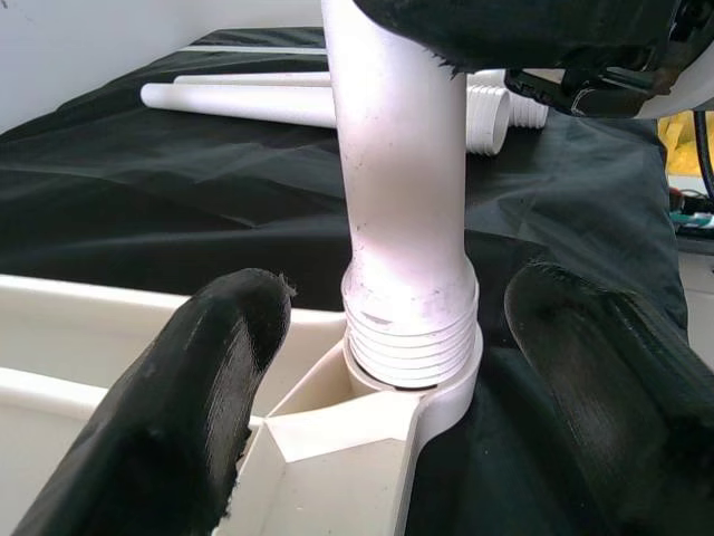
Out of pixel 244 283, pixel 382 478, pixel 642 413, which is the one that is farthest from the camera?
pixel 382 478

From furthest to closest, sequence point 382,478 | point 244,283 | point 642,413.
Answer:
point 382,478 > point 244,283 > point 642,413

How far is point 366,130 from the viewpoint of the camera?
0.116 metres

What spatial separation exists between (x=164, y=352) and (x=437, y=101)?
8.3 centimetres

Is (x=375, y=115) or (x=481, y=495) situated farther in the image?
(x=481, y=495)

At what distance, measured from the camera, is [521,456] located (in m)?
0.171

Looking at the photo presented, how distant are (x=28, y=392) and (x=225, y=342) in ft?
0.584

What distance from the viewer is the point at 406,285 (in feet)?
0.459

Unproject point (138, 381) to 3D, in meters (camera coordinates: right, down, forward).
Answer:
(-0.030, 0.015, 0.061)

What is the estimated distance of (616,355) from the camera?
0.066 m

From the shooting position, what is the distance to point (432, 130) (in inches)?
4.47

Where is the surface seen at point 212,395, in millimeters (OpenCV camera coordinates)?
(-21, 18, 63)

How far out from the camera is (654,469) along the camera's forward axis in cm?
6.1

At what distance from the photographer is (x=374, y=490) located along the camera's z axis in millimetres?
148

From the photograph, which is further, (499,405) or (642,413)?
(499,405)

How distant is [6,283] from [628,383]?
0.304 m

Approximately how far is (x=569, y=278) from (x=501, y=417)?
4.64 inches

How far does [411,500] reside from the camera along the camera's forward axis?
163 mm

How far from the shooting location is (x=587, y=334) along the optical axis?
0.073m

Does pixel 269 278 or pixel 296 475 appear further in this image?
pixel 296 475

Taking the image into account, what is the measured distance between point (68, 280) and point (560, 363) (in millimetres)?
282

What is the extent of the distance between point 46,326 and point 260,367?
192 mm

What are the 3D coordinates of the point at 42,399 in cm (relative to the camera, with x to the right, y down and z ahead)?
(-13.5, 5.6, 18.9)
